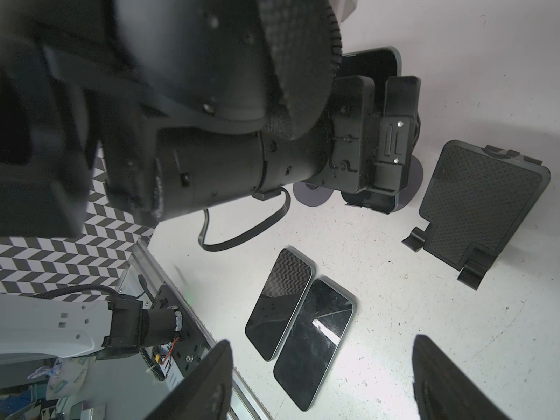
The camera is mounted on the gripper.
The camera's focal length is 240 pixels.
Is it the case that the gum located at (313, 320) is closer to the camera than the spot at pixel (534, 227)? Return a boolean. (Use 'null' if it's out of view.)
null
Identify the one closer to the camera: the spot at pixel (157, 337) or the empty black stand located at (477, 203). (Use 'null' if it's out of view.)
empty black stand located at (477, 203)
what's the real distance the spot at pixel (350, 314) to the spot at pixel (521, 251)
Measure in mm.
187
